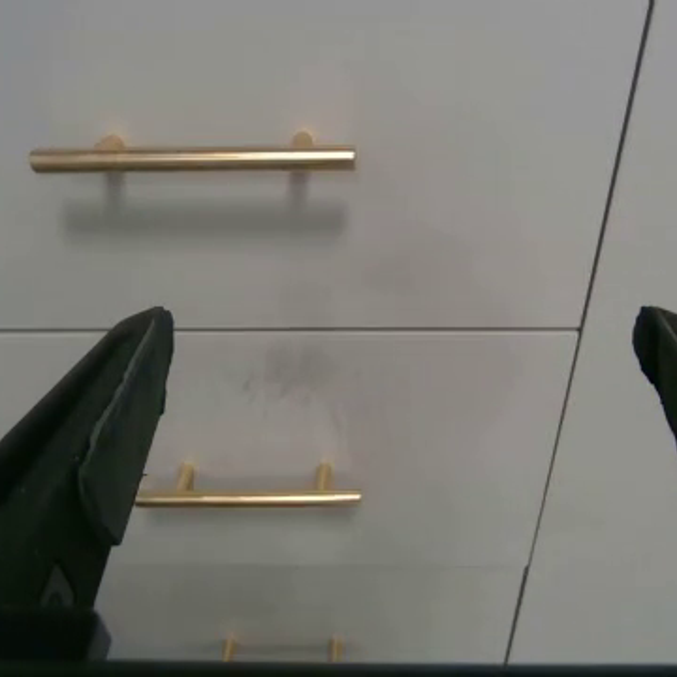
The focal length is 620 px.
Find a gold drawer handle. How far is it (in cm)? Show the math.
Pixel: (299, 157)
Opposite edges: (30, 153), (354, 151)
Apparent span = sqrt((354 - 30)^2 + (153 - 151)^2) = 324 px
True span ≈ 15.1 cm
Depth = focal length * true span / apparent span = 620 * 15.1 / 324 = 28.9 cm
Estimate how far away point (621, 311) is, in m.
0.364
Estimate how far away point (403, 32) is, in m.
0.270
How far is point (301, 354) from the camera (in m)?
0.376
